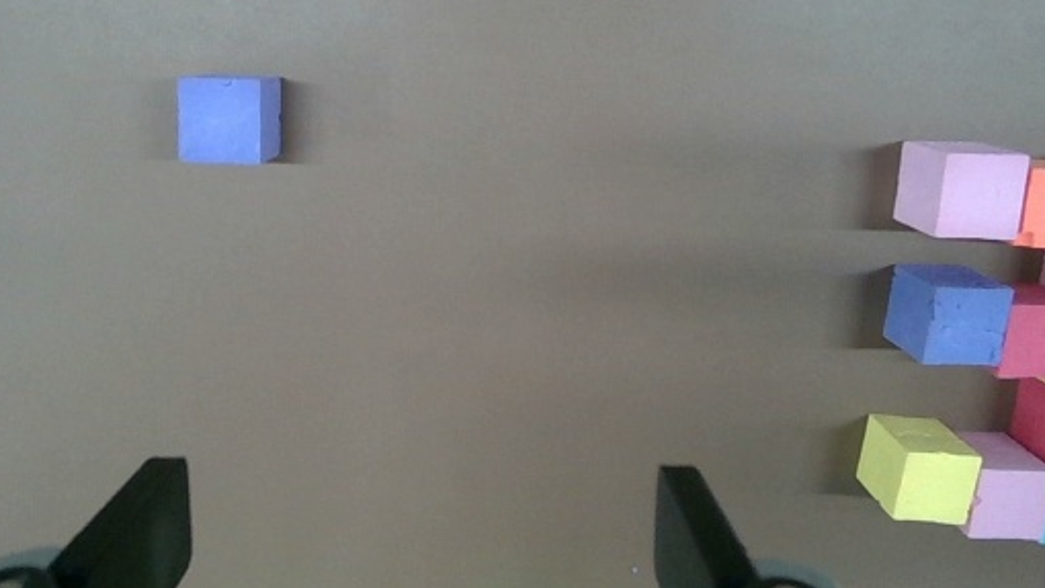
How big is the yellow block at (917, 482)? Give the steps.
Physical span ~ 8.2 cm
Edge pixels: (914, 518), (923, 418)
Apparent span = sqrt((923 - 914)**2 + (518 - 418)**2) = 100 px
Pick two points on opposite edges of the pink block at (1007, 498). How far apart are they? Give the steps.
Physical span ~ 7.8 cm
Edge pixels: (1007, 437), (1007, 537)
Apparent span = 537 - 437 = 100 px
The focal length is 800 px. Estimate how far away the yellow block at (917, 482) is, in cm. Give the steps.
Depth = focal length * physical span / apparent span = 800 * 8.2 / 100 = 65.6 cm
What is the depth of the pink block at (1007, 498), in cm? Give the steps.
Depth = focal length * physical span / apparent span = 800 * 7.8 / 100 = 62.4 cm
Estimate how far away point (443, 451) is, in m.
0.67
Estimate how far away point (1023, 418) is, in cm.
64.7
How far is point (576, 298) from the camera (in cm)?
64.0
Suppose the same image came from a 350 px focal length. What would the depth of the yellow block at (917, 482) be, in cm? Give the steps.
Depth = focal length * physical span / apparent span = 350 * 8.2 / 100 = 28.7 cm
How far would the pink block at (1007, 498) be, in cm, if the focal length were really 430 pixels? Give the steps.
Depth = focal length * physical span / apparent span = 430 * 7.8 / 100 = 33.5 cm
